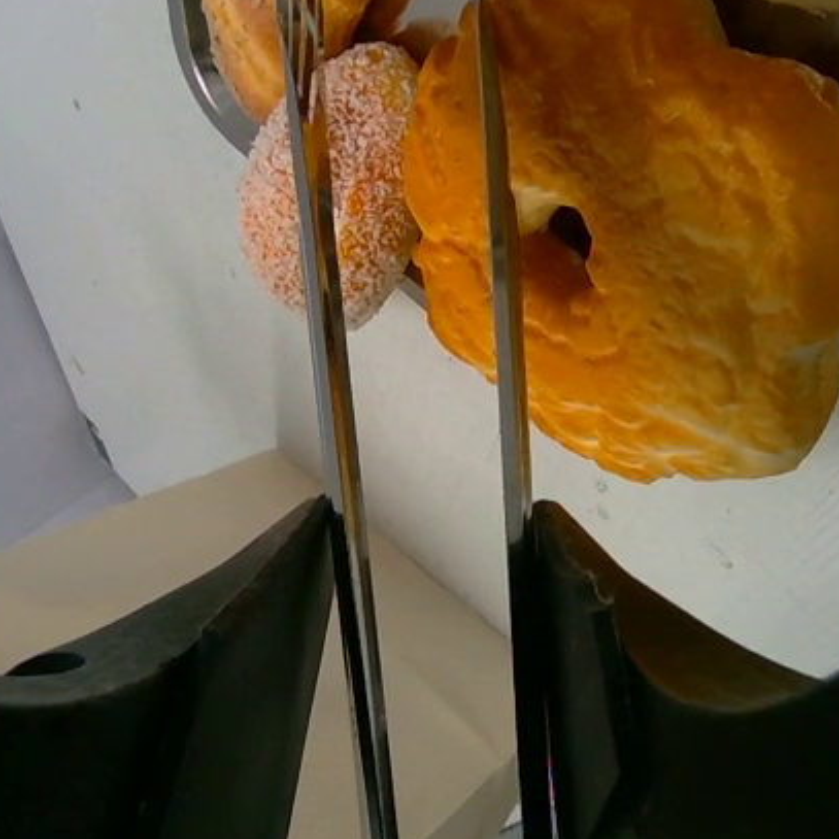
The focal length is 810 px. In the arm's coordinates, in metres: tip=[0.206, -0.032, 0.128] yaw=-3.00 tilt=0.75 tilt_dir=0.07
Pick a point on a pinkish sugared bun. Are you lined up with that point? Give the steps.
Pinkish sugared bun: at (367, 79)
Where the gripper would land if lowered vertically: (647, 324)
Offset right in the picture ≈ -0.119 m
Offset up in the picture ≈ 0.011 m
Picture right, in the arm's axes = (cos(yaw), sin(yaw)) = (cos(-3.00), sin(-3.00)) = (-0.990, -0.141)
Picture up, in the arm's axes = (-sin(yaw), cos(yaw)) = (0.141, -0.990)
Move = offset right * picture right + offset up * picture up = -0.119 * (-0.990, -0.141) + 0.011 * (0.141, -0.990) = (0.119, 0.006) m
New position = tip + move = (0.206, -0.032) + (0.119, 0.006) = (0.325, -0.026) m
Length of the move = sqrt(0.119^2 + 0.006^2) = 0.119 m
Lined up (within 0.02 m)? 0.119 >= 0.02, so no
